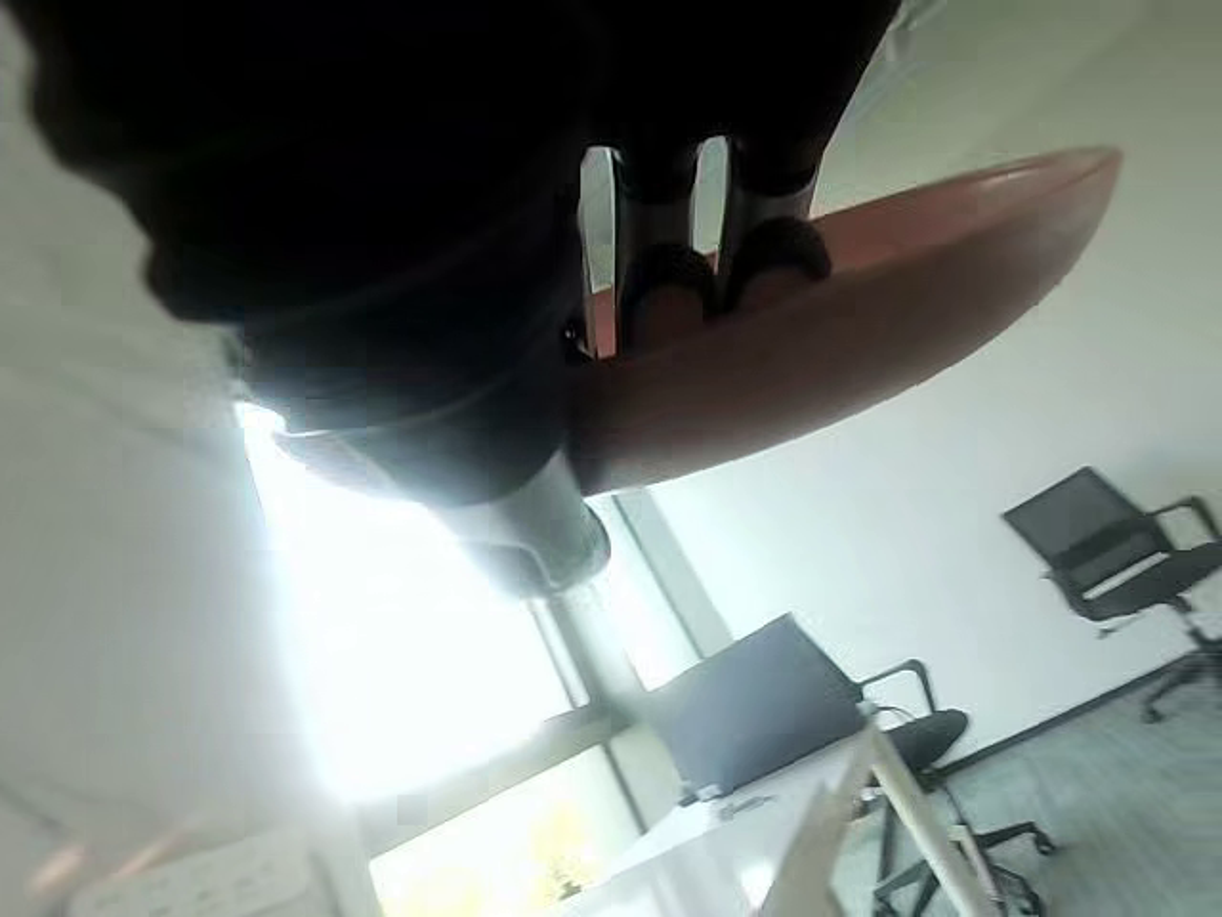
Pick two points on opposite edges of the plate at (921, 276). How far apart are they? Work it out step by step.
Real size ≈ 8.8 cm
Endpoints: (573, 441), (1114, 186)
Apparent size = √((1114 − 573)² + (441 − 186)²) = 598 px
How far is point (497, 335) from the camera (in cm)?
6.4
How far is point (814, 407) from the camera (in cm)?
8.5
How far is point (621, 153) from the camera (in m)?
0.084
